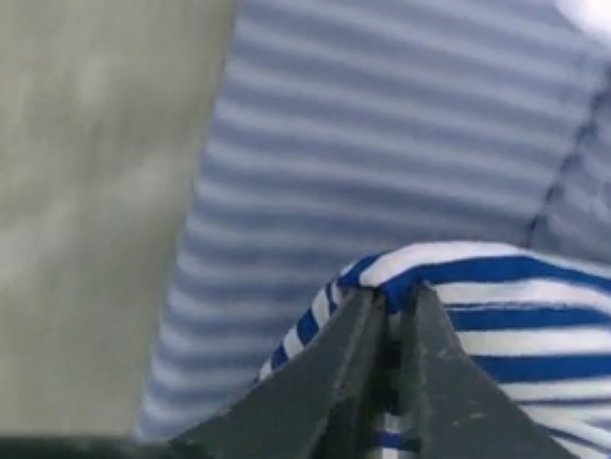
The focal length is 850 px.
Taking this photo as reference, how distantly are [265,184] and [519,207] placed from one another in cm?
7.9

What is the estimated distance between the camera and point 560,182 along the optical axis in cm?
24.4

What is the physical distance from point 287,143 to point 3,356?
84 millimetres

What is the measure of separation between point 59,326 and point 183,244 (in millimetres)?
35

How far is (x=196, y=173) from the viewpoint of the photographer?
0.695 ft

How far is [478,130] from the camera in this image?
0.23m

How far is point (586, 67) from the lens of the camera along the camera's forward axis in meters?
0.24

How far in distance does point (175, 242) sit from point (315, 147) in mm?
42

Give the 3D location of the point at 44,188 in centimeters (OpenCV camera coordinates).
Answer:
(-5.8, -0.9, 20.2)

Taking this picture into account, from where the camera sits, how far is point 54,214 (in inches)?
8.04

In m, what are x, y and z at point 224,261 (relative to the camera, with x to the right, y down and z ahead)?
(-0.020, 0.008, 0.221)

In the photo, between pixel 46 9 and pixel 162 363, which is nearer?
pixel 46 9

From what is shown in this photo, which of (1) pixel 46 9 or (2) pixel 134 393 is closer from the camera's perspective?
(1) pixel 46 9

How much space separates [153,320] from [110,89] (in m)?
0.06

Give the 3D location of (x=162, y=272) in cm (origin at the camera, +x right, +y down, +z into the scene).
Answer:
(-3.5, 1.1, 21.8)

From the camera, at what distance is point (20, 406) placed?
21.6 cm

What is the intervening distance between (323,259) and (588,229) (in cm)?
8.4

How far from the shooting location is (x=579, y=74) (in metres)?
0.24

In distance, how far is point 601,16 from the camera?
0.24 metres

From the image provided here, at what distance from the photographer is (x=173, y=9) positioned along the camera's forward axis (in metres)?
0.20
